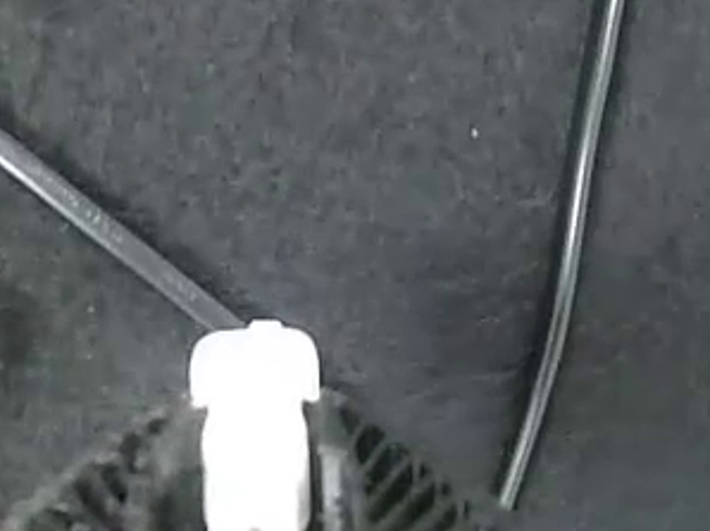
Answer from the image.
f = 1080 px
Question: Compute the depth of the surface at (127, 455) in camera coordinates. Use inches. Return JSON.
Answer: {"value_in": 4.4}

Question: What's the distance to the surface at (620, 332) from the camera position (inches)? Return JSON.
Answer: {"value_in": 6.8}

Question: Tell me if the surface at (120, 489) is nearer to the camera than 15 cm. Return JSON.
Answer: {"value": true}

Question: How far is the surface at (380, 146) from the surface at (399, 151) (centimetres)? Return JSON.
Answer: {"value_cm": 0.3}

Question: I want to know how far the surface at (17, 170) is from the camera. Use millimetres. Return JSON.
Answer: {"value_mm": 162}

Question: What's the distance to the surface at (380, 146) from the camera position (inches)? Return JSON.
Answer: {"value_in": 6.5}

